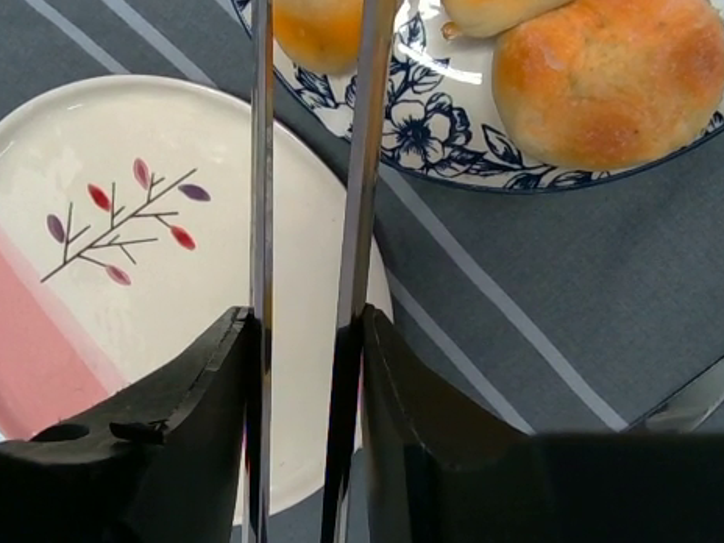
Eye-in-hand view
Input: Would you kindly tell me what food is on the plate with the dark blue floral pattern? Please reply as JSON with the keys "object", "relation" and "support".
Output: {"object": "bread buns", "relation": "on", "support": "plate with dark blue floral pattern"}
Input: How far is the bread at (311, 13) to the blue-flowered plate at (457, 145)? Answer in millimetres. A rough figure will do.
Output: Around 72 millimeters
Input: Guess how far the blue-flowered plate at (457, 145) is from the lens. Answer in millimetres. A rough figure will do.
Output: Around 224 millimeters
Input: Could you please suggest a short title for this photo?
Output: Gripper above two plates
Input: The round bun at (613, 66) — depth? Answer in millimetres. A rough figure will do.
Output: Around 182 millimeters
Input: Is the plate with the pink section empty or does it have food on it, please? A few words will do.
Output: Empty, as far as visible
